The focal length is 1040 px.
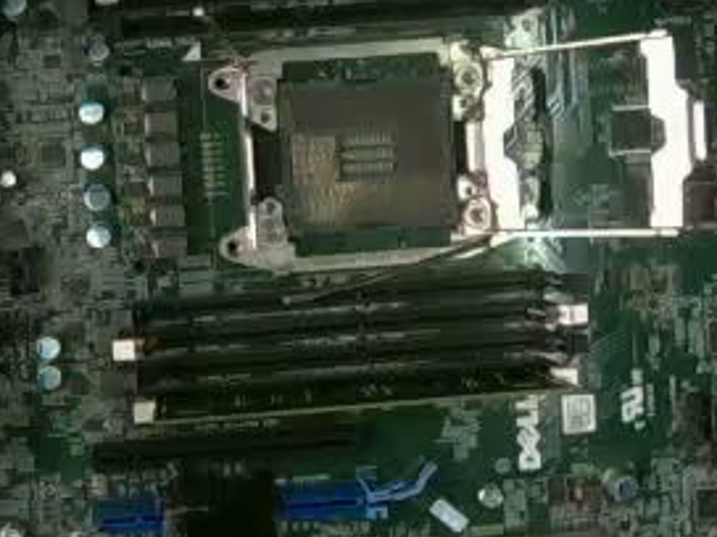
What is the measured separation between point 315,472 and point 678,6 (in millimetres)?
201

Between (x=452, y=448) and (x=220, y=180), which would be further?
(x=452, y=448)

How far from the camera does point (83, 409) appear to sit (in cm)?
34.6

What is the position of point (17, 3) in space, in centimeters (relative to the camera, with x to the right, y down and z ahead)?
(-11.1, -8.7, 32.3)

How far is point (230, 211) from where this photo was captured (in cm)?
35.0

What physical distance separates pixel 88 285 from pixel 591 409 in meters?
0.18

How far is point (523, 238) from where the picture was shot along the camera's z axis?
371 mm

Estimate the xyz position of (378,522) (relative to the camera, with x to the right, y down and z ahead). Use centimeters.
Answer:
(0.5, 8.7, 37.1)

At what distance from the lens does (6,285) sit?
336 mm

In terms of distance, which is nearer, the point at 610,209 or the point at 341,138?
the point at 341,138

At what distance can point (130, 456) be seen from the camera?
346 millimetres

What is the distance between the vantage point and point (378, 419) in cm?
36.7

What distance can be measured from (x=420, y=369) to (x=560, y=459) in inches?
2.34

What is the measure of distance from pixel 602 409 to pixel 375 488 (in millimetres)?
84

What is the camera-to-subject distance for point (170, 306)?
0.35 metres

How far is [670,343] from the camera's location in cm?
38.7

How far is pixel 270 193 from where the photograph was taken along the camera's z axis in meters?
0.35

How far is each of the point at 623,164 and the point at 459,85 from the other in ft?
0.21

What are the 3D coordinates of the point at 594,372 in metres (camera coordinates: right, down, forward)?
(0.079, 0.035, 0.382)

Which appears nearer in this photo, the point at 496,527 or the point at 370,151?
the point at 370,151
